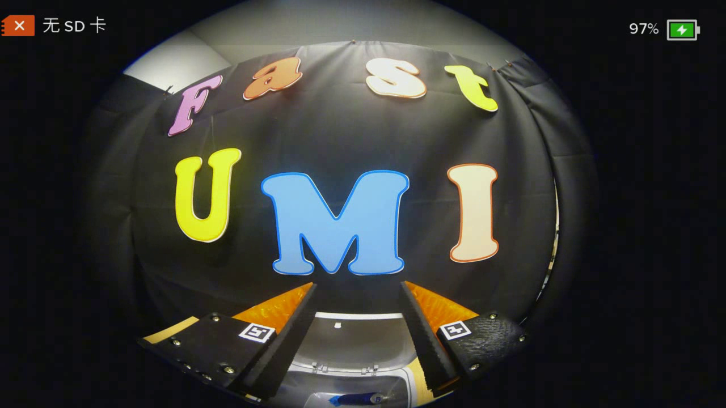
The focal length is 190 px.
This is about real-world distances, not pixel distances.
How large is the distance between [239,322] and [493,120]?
2.373 feet

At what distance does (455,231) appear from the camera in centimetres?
40.0

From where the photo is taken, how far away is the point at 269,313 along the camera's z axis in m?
0.085

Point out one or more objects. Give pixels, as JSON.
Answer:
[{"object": "blue pop can", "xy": [355, 399]}]

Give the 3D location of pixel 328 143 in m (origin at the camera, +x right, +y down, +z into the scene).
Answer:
(-0.076, -0.172, 0.391)

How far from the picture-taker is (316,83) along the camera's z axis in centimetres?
39.5

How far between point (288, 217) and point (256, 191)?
0.363ft

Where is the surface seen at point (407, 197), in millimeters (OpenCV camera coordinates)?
(103, -28, 397)

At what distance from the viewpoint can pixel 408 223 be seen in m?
0.397

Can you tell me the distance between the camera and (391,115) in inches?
15.73

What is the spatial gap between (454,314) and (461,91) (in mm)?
675

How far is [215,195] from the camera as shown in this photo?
1.208 feet

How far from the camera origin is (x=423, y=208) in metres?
0.398

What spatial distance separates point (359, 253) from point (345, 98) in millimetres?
446

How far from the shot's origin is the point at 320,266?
392mm
